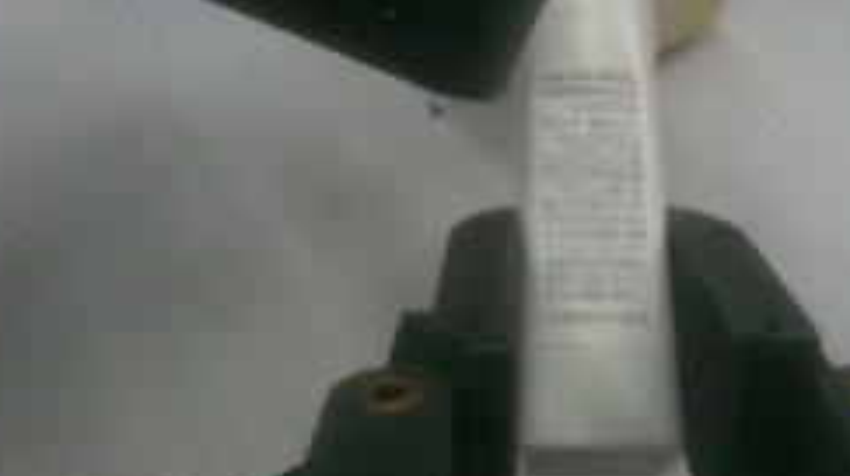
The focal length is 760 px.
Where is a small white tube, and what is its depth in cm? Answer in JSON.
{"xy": [599, 404], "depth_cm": 7.4}
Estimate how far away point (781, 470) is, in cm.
7.1
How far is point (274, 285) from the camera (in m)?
0.191
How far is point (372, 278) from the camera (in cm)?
19.3
